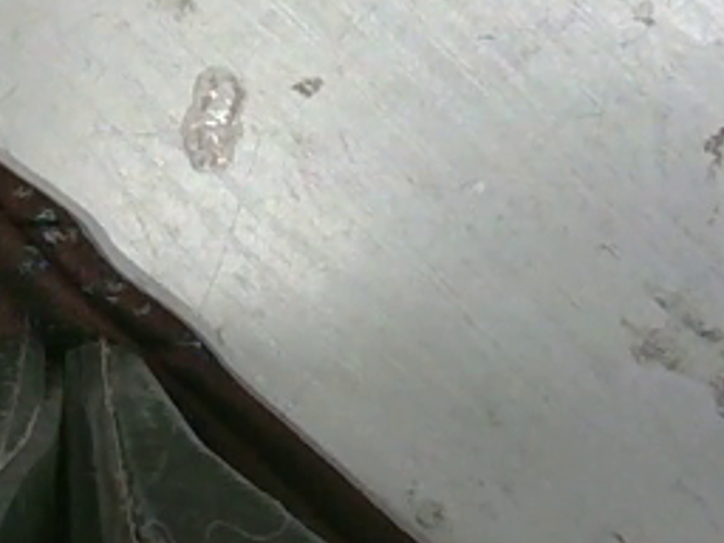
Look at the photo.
1. Which of pixel (595, 476) and pixel (9, 436) is at the front, depth-wise?
Pixel (9, 436).
2. What's the depth of pixel (7, 35) in this frame?
Approx. 0.153 m.
3. Estimate how far pixel (9, 436) lies from pixel (595, 476) in the physical scene.
Approx. 0.067 m.
4. In three-dimensional space, how far apart are pixel (55, 298) and pixel (7, 35)?
Approx. 0.035 m.
5. From the camera, how far is pixel (55, 298)?
Approx. 0.149 m.
6. What is the Euclidean distance between pixel (247, 320) and pixel (222, 222)?
Approx. 0.012 m.
